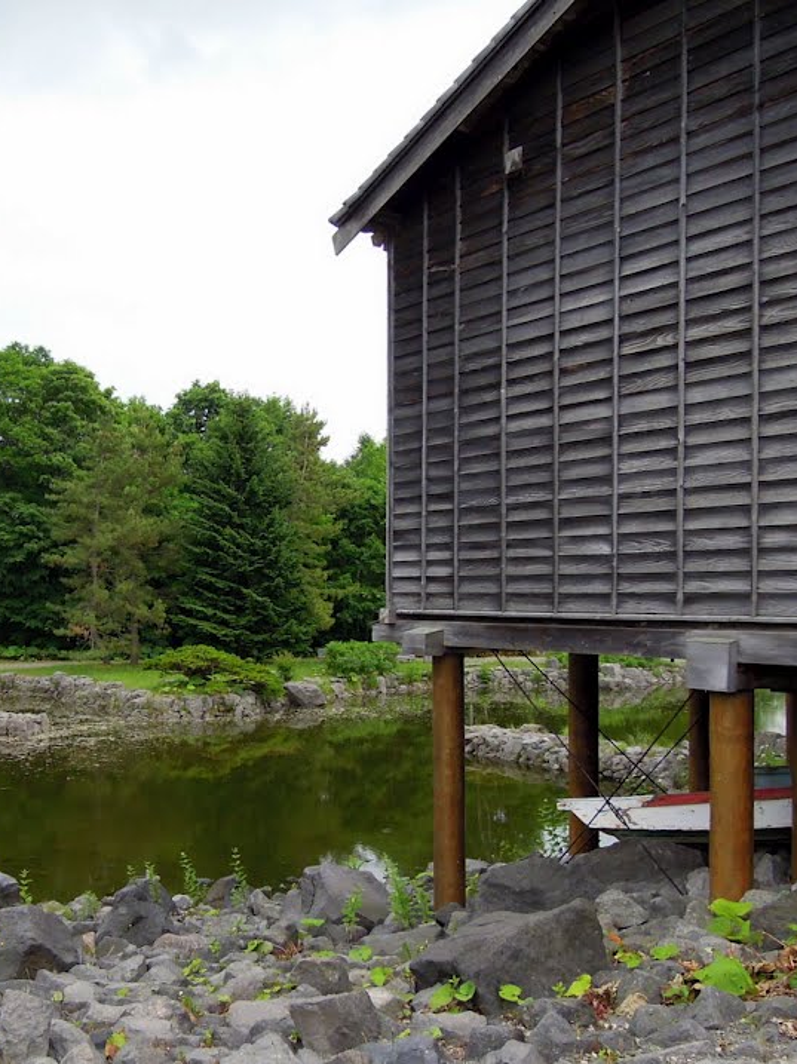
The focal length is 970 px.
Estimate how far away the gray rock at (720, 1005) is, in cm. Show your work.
Edges: (689, 1008), (745, 1008)
Real size ≈ 26.6 cm
Apparent size = 745 − 689 = 56 px
Distance from the camera = focal length × real size / apparent size = 970 × 26.6 / 56 = 460.8 cm
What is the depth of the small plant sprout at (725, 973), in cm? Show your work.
Edges: (694, 973), (757, 991)
Real size ≈ 32.5 cm
Apparent size = √((757 − 694)² + (991 − 973)²) = 66 px
Distance from the camera = focal length × real size / apparent size = 970 × 32.5 / 66 = 477.7 cm
